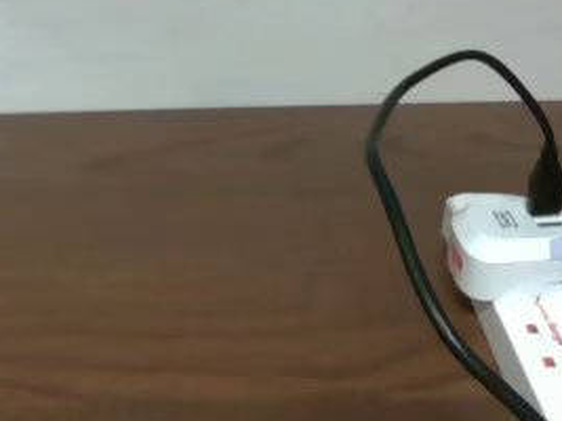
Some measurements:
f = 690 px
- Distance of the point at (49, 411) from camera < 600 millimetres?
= yes
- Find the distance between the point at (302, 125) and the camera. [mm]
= 569
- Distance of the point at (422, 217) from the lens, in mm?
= 447
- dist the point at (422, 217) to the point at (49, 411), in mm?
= 255
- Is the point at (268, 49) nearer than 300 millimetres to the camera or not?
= no
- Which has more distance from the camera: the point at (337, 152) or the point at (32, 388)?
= point at (337, 152)
